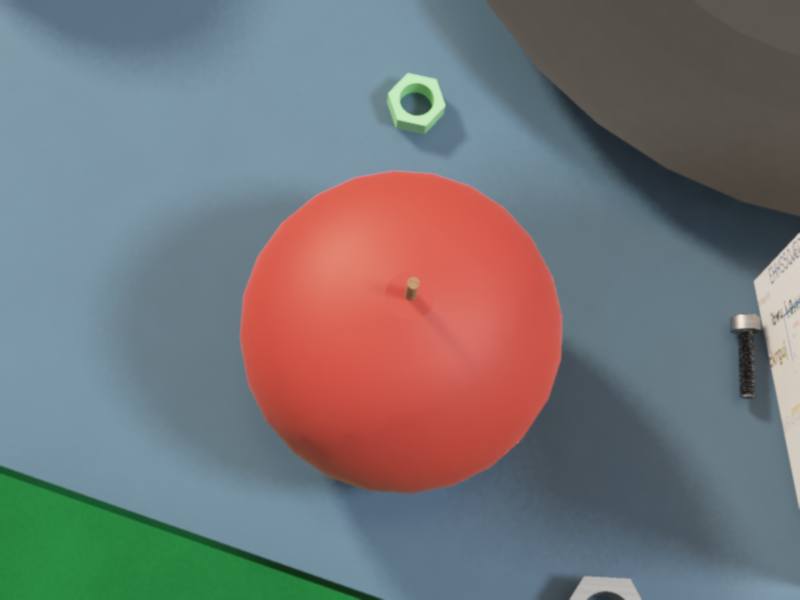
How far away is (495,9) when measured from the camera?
465mm

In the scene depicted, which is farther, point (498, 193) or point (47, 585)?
point (498, 193)

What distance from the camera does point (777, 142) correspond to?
1.534 ft

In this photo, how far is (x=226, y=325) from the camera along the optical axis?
463 millimetres

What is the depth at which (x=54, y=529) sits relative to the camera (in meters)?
0.436

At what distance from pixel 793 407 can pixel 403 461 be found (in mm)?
106

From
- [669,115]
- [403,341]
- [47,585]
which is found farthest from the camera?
[669,115]

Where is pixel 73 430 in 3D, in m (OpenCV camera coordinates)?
(-0.080, 0.032, 0.454)

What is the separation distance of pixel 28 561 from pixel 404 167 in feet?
0.446

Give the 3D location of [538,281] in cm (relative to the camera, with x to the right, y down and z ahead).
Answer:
(3.1, -0.4, 41.3)

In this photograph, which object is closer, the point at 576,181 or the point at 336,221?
the point at 336,221

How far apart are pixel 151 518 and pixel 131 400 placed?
0.033 m

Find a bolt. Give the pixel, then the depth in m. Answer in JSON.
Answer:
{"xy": [745, 350], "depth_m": 0.463}

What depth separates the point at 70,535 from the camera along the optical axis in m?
0.436

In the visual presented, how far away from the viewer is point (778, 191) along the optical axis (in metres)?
0.459

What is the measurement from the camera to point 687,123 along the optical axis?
18.32 inches

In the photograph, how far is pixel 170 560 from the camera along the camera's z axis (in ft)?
1.430

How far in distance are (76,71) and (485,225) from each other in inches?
5.08
